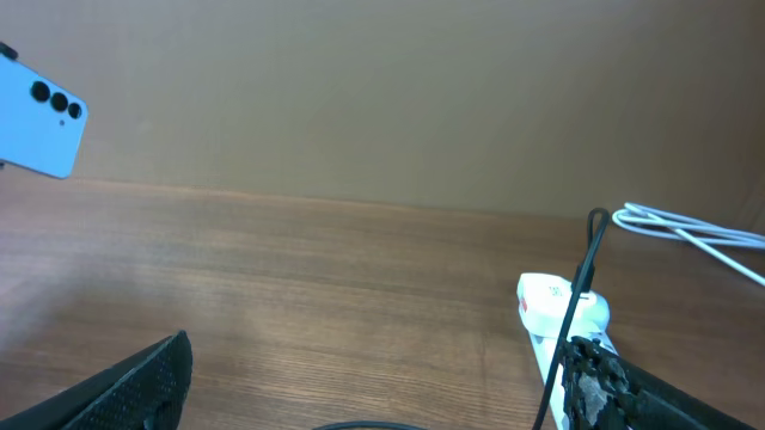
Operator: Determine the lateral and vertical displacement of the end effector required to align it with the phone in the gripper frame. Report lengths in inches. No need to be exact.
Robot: left by 10 and up by 1
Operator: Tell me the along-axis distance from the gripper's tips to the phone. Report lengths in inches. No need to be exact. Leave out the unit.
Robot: 9
